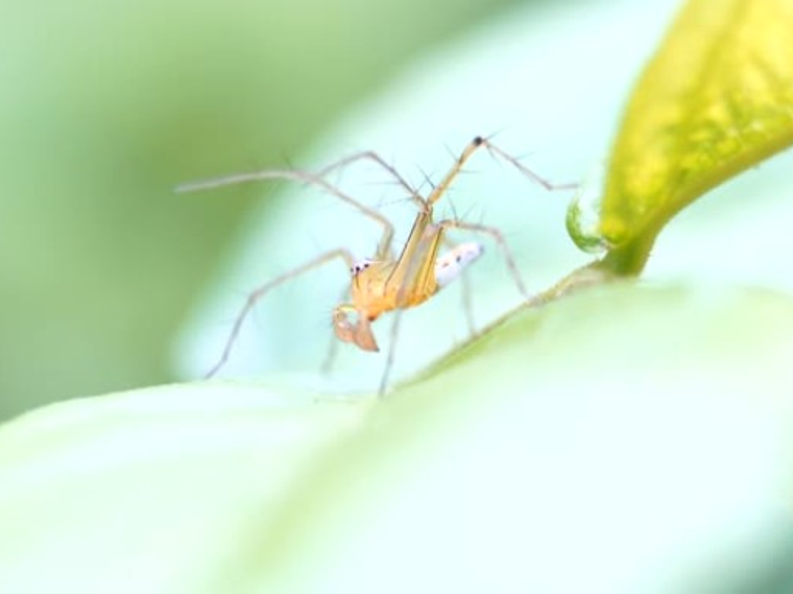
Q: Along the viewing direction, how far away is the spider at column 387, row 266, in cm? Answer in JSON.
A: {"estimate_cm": 11.5}
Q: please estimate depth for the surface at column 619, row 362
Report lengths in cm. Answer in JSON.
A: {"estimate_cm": 7.4}
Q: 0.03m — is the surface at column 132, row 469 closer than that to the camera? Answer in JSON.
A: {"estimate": false}
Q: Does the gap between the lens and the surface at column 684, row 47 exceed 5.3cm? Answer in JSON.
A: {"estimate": true}
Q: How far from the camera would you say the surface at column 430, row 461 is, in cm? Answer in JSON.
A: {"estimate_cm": 7.2}
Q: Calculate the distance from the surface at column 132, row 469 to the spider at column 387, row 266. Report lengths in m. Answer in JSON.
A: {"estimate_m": 0.038}
